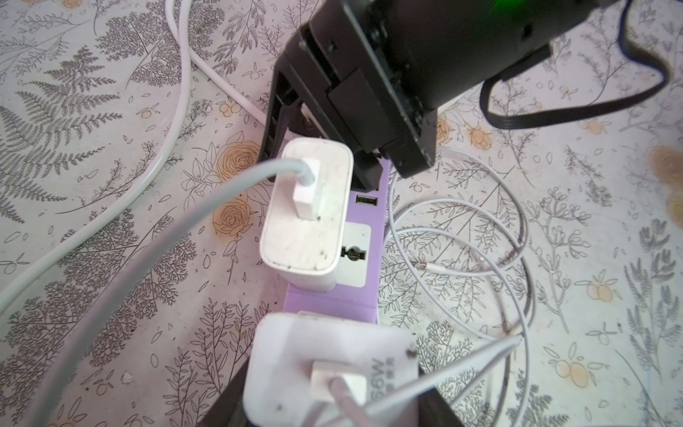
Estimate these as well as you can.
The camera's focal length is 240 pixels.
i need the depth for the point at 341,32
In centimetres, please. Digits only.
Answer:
7.6
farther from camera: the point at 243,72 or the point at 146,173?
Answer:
point at 243,72
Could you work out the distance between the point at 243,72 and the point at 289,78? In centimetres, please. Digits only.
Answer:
15.5
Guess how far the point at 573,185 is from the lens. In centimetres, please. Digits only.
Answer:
19.1
